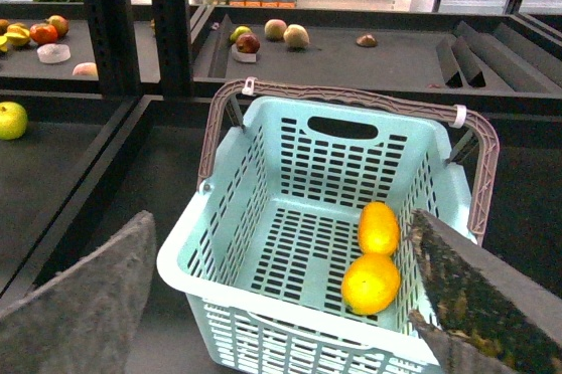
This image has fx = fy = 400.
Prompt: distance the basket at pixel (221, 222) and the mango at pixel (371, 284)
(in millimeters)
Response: Roughly 208 millimeters.

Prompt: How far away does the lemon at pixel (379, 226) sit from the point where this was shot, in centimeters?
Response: It's 57.9 centimeters away.

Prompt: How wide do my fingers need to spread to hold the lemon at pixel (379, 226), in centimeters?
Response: Somewhere near 5.7 centimeters.

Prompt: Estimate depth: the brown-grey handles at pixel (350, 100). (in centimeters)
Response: Somewhere near 40.0 centimeters.

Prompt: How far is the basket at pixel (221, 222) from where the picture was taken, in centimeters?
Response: The depth is 48.5 centimeters.

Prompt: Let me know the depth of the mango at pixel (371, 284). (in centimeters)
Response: I'd say 50.8 centimeters.

